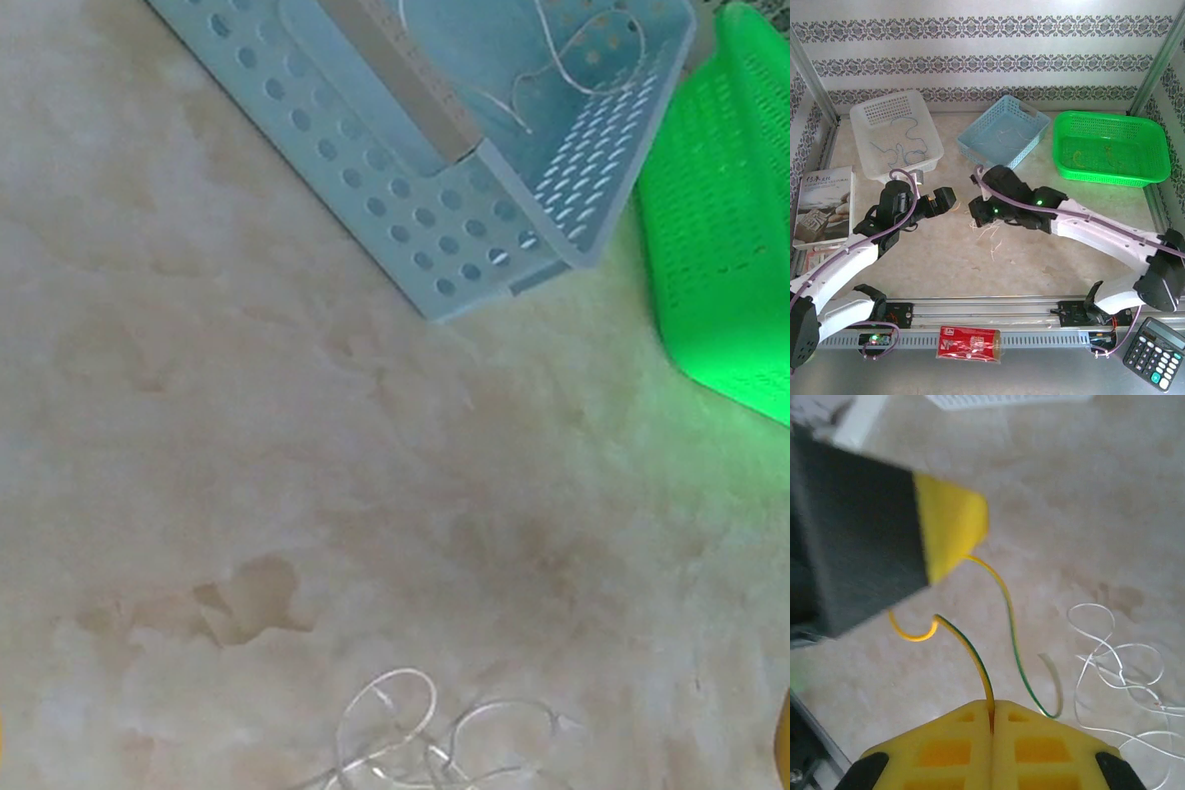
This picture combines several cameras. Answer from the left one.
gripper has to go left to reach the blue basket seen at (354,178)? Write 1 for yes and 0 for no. 1
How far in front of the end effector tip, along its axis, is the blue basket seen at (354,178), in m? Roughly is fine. 0.26 m
